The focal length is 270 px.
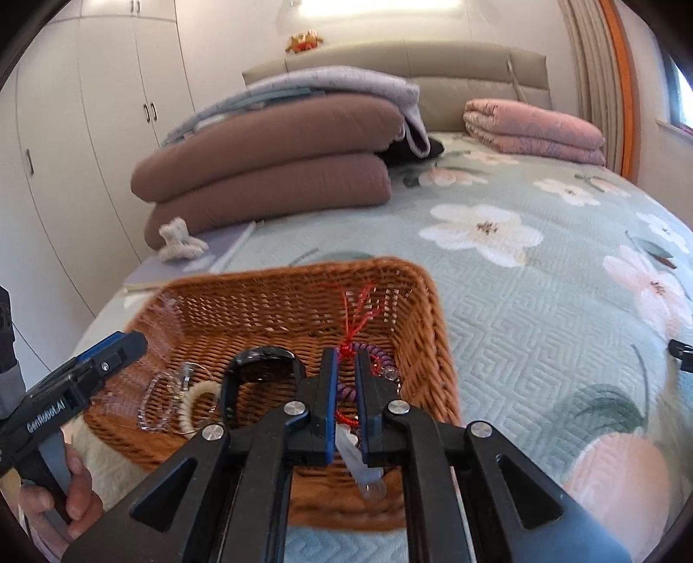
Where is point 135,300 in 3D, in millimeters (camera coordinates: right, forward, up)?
(-388, 378, -22)

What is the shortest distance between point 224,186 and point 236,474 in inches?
20.95

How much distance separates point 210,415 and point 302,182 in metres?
0.416

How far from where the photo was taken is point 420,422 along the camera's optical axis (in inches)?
2.79

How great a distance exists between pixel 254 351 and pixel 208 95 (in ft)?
6.733

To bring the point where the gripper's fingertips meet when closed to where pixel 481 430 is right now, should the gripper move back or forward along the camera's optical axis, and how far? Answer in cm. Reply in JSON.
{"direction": "back", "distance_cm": 6.5}

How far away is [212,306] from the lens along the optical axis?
25.1 cm

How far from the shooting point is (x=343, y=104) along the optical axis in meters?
0.408

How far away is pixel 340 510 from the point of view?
9.2 centimetres

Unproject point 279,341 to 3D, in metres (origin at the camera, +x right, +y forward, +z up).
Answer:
(-0.060, 0.235, -0.049)

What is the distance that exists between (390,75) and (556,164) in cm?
97.2

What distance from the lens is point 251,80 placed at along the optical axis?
1.153m

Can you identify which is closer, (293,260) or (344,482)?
(344,482)

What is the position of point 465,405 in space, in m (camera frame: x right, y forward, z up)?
(0.087, 0.165, -0.085)

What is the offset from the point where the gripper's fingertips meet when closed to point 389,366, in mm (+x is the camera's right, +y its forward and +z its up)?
(31, 54, -20)

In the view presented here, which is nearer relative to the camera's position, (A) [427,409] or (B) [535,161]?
(A) [427,409]

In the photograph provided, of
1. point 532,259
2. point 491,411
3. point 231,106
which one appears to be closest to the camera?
point 491,411

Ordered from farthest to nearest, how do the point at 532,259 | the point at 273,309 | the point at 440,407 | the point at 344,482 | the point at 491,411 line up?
the point at 532,259, the point at 273,309, the point at 491,411, the point at 344,482, the point at 440,407

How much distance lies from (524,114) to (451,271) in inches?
37.41

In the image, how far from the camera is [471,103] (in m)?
0.960

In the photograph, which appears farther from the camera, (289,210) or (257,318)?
(289,210)

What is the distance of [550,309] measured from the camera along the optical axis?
213mm

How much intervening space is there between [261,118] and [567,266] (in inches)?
22.29

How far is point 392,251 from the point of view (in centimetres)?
34.7

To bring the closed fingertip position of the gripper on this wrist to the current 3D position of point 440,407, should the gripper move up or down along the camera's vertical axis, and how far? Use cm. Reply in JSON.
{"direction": "down", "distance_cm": 1.9}

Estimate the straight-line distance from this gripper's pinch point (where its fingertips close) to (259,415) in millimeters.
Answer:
96

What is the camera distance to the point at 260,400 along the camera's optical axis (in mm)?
181
